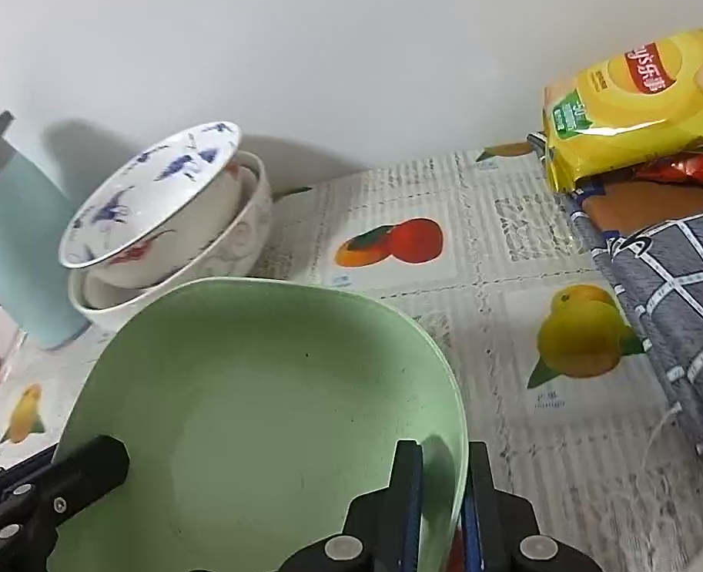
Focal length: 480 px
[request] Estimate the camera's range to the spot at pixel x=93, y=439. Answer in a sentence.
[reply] The camera is 15.0 cm from the spot at pixel x=93, y=439.
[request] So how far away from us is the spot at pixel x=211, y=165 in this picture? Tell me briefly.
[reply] Approximately 41.8 cm.
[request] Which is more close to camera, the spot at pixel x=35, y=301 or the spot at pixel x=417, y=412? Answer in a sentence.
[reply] The spot at pixel x=417, y=412 is nearer the lens.
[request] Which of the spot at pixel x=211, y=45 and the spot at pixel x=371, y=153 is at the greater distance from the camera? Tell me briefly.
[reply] Looks like the spot at pixel x=371, y=153.
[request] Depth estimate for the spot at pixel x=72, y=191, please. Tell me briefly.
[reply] Approximately 47.3 cm.
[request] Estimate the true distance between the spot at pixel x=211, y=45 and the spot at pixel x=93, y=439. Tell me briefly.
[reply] Estimated: 35.8 cm.
